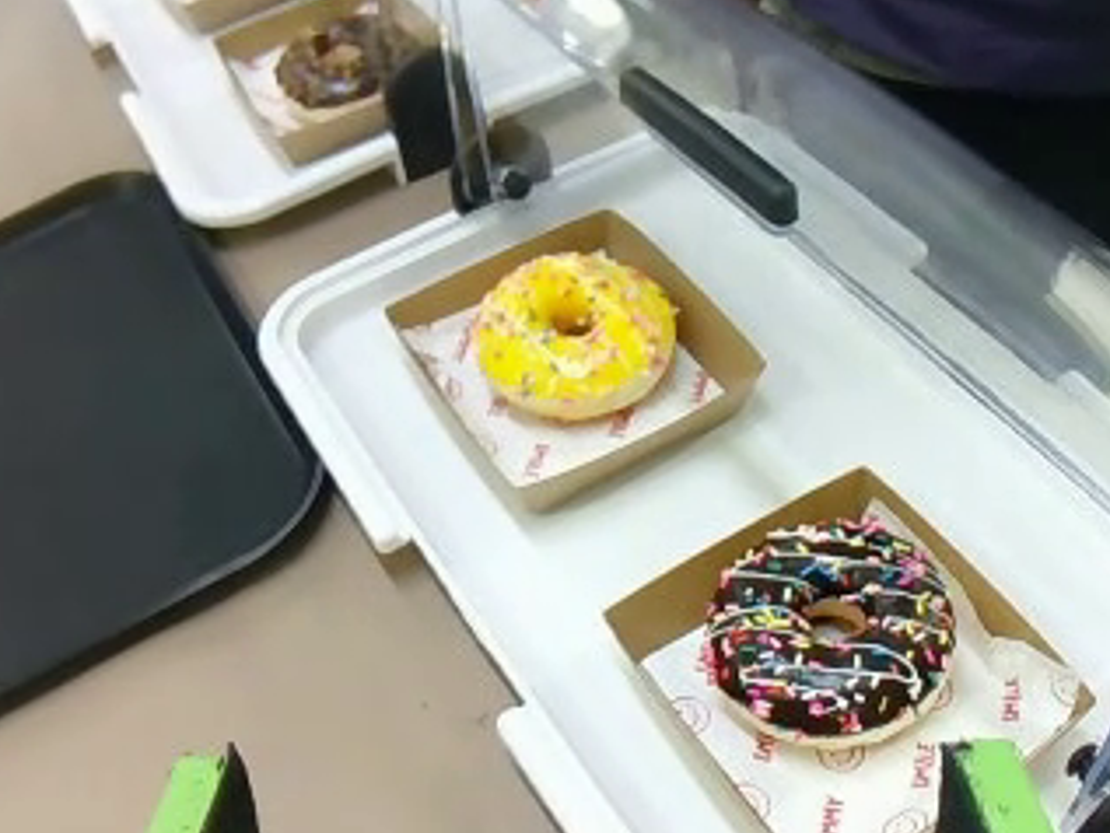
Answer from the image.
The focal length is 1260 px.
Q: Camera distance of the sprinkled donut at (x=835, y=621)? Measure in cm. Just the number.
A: 46
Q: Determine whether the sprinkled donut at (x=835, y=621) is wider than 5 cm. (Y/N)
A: Y
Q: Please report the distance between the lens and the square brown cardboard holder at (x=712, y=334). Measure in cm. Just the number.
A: 59
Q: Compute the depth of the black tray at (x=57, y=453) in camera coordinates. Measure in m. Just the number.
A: 0.59
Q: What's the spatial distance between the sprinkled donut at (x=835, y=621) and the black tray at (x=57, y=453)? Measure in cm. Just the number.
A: 40
